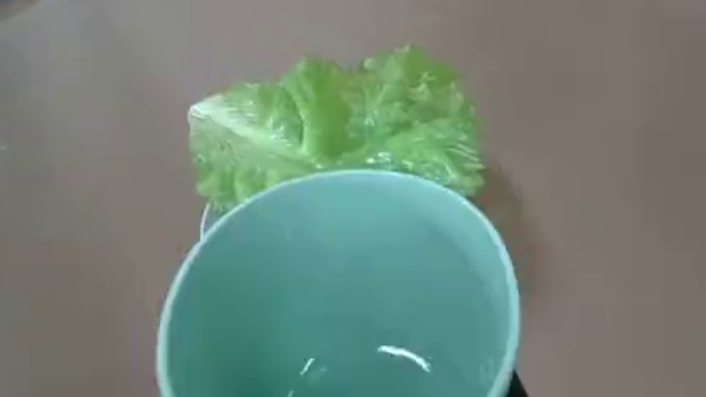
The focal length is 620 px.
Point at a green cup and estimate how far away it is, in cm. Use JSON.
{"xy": [338, 330], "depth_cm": 16.7}
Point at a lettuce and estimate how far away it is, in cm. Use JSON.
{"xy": [399, 114], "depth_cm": 30.6}
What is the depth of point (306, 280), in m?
0.156
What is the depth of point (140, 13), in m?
0.517
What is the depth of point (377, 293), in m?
0.158
